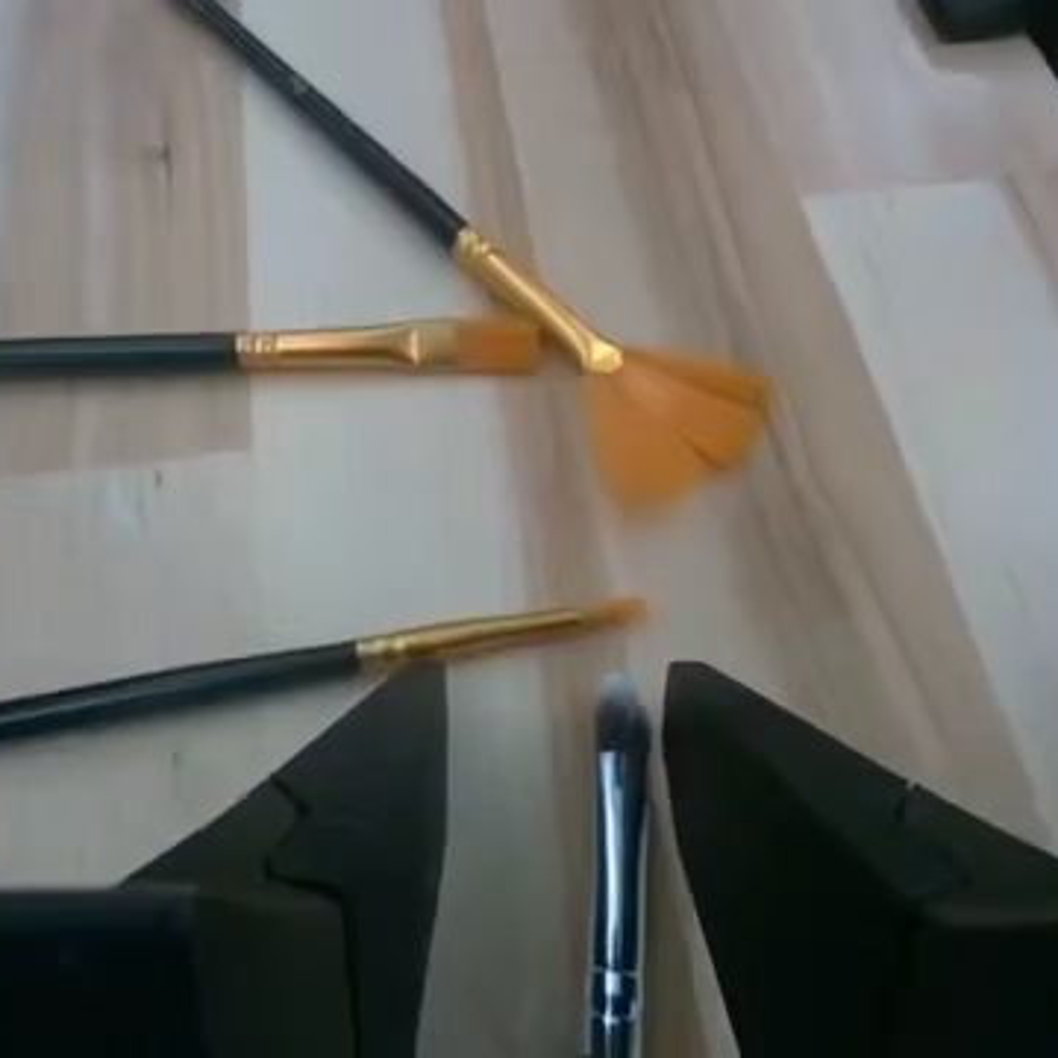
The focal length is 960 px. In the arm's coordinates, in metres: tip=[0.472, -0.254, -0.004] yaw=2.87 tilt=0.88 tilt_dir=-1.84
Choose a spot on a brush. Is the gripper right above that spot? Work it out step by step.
Brush: at (674, 407)
Where the gripper would land: (573, 714)
Offset right in the image ≈ 0.016 m
Offset up in the image ≈ 0.044 m
Image right, in the arm's axes = (cos(yaw), sin(yaw)) = (cos(2.87), sin(2.87)) = (-0.963, 0.268)
Image up, in the arm's axes = (-sin(yaw), cos(yaw)) = (-0.268, -0.963)
Move = offset right × image right + offset up × image up = 0.016 × (-0.963, 0.268) + 0.044 × (-0.268, -0.963) = (-0.027, -0.038) m
Target = tip + move = (0.472, -0.254) + (-0.027, -0.038) = (0.445, -0.292) m
Distance to move = √((-0.027)² + (-0.038)²) = 0.047 m
Lined up (within 0.02 m)? 0.047 ≥ 0.02, so no
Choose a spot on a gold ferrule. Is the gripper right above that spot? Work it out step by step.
Gold ferrule: at (512, 283)
Where the gripper would land: (573, 714)
Offset right in the image ≈ -0.006 m
Offset up in the image ≈ 0.064 m
Image right, in the arm's axes = (cos(yaw), sin(yaw)) = (cos(2.87), sin(2.87)) = (-0.963, 0.268)
Image up, in the arm's axes = (-sin(yaw), cos(yaw)) = (-0.268, -0.963)
Move = offset right × image right + offset up × image up = -0.006 × (-0.963, 0.268) + 0.064 × (-0.268, -0.963) = (-0.011, -0.063) m
Target = tip + move = (0.472, -0.254) + (-0.011, -0.063) = (0.461, -0.317) m
Distance to move = √((-0.011)² + (-0.063)²) = 0.064 m
Lined up (within 0.02 m)? 0.064 ≥ 0.02, so no
